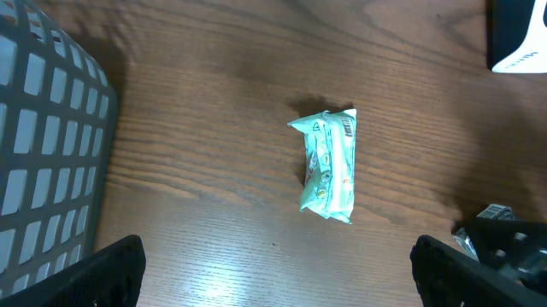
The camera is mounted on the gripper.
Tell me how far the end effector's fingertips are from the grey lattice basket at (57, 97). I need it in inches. 7.4 inches.
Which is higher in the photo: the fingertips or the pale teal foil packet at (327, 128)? The pale teal foil packet at (327, 128).
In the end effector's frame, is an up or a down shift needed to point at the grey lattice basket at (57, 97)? Up.
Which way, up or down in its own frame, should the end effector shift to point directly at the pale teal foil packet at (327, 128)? Down.
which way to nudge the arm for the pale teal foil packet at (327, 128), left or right Right.
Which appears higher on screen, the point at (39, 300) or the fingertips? The fingertips.
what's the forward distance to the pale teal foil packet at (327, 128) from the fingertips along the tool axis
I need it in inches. 7.7 inches.
